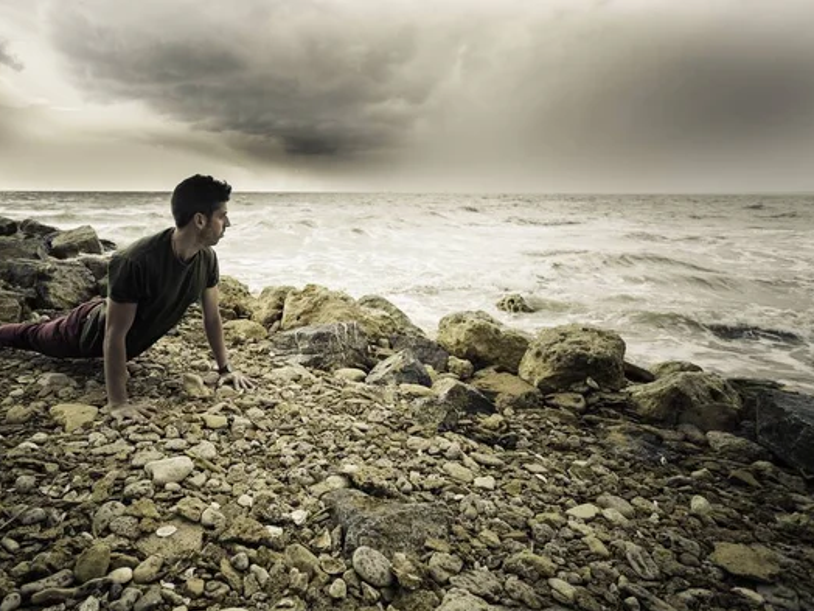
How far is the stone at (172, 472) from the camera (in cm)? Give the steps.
Endpoints: (146, 472), (194, 465)
Actual span ≈ 26.8 cm
Span in the image = √((194 − 146)² + (472 − 465)²) = 49 px
Focal length ≈ 430 px
Depth = focal length × actual span ÷ span in the image = 430 × 26.8 ÷ 49 = 235.2 cm
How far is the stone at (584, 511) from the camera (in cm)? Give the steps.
Endpoints: (565, 512), (599, 510)
Actual span ≈ 19.5 cm
Span in the image = √((599 − 565)² + (512 − 510)²) = 34 px
Depth = focal length × actual span ÷ span in the image = 430 × 19.5 ÷ 34 = 246.6 cm
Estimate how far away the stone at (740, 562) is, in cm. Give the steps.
Endpoints: (710, 554), (780, 568)
Actual span ≈ 36.5 cm
Span in the image = √((780 − 710)² + (568 − 554)²) = 71 px
Depth = focal length × actual span ÷ span in the image = 430 × 36.5 ÷ 71 = 221.1 cm
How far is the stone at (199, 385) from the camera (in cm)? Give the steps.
Endpoints: (184, 390), (212, 390)
Actual span ≈ 22.5 cm
Span in the image = 212 − 184 = 28 px
Depth = focal length × actual span ÷ span in the image = 430 × 22.5 ÷ 28 = 345.5 cm
